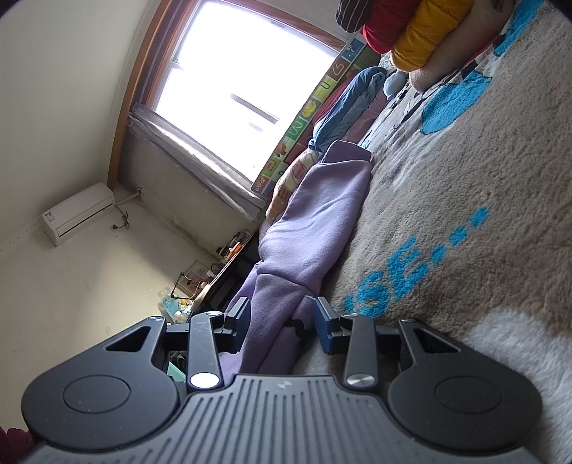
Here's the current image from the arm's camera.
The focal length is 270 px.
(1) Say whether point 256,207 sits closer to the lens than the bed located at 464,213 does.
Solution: nope
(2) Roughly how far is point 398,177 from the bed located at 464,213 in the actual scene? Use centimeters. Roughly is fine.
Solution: about 14 centimeters
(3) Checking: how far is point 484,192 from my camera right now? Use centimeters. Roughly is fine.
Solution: about 9 centimeters
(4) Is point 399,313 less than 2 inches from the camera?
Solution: nope
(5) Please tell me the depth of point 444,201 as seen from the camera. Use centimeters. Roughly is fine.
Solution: about 12 centimeters
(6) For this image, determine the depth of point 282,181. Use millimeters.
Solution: about 1666 millimeters
